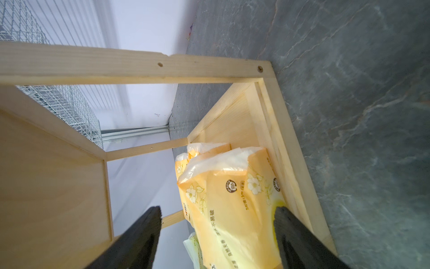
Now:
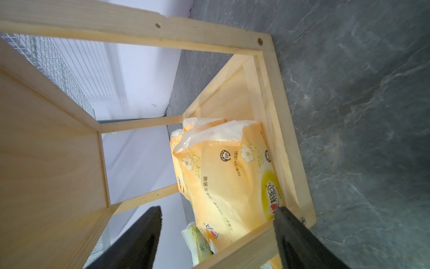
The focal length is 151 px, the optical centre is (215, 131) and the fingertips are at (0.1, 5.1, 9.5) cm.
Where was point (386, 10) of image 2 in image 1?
[365, 47]
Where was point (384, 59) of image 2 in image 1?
[365, 91]
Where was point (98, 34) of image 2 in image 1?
[104, 78]
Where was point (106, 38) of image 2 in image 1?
[112, 81]
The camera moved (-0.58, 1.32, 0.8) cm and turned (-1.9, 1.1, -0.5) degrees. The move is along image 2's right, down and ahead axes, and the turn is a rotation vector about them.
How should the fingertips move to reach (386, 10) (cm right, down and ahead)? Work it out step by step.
Same point in image 1: (365, 47)
Lens distortion: small
Corrected for the turn = (365, 47) rotated by (1.9, -1.1, 0.5) degrees = (363, 43)
Shift in y = 43 - 10 = 33 px
Pixels from centre = 43 - 131 = -88 px
Depth = (focal length * move down - pixels from centre * move ahead) / shift = (151 * 1.32 - (-88) * 0.8) / 33 = (199.32 - (-70.4)) / 33 = 269.72 / 33 = 8.2 cm
Right of the camera ≈ 9.4 cm
Down from the camera ≈ -6.1 cm
Offset = (right, down, depth) - fingertips = (9.4, -6.1, 8.2) - (0.1, 5.1, 9.5) = (9.3, -11.2, -1.3) cm
Would closing now pinch that exact spot? no
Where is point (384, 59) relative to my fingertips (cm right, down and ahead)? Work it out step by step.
Same point in image 1: (365, 91)
Lens distortion: small, but non-square pixels can throw off triangulation
Depth ≈ 8.9 cm
Right of the camera ≈ 10.0 cm
Down from the camera ≈ -3.9 cm
Offset = (right, down, depth) - fingertips = (10.0, -3.9, 8.9) - (0.1, 5.1, 9.5) = (9.9, -9.0, -0.6) cm
Would closing now pinch that exact spot? no
